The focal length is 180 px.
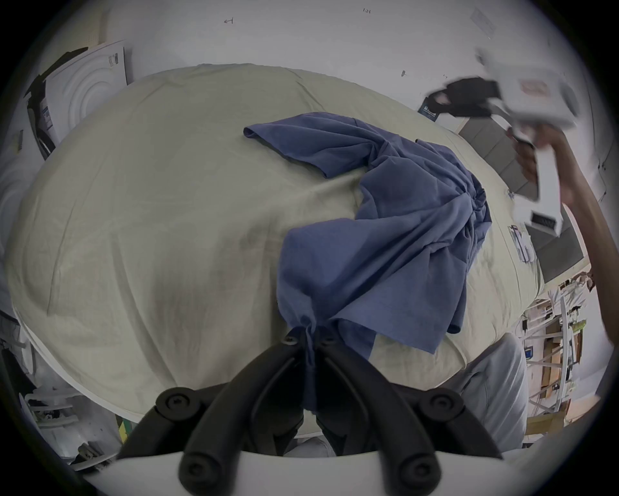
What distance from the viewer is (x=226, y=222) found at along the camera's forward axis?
14.6cm

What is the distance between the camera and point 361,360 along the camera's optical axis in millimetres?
69

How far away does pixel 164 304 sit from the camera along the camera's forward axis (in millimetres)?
103

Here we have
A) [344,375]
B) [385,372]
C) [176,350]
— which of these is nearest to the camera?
[344,375]

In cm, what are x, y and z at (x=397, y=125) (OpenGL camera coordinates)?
(24.4, 34.1, -39.5)

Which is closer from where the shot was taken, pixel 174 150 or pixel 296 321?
pixel 296 321

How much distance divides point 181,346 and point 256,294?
0.224 feet

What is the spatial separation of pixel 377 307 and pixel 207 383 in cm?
13.1

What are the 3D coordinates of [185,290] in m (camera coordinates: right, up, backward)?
(-0.092, -0.031, -0.113)

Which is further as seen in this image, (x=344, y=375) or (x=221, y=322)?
(x=221, y=322)

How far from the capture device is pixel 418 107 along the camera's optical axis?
2.683ft

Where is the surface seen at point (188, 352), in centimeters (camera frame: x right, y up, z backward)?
(-8.4, -7.1, -9.5)

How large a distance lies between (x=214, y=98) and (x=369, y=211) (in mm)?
367

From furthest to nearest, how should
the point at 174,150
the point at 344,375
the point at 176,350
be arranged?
the point at 174,150, the point at 176,350, the point at 344,375

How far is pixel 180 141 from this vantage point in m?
0.177

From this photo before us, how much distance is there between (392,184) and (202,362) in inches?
9.26

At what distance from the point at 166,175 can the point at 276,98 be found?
0.284 m

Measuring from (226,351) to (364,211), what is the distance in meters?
0.169

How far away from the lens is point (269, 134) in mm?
199

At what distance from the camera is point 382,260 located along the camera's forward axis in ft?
0.472

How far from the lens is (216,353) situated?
0.331 feet

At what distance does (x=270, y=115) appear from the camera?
245mm
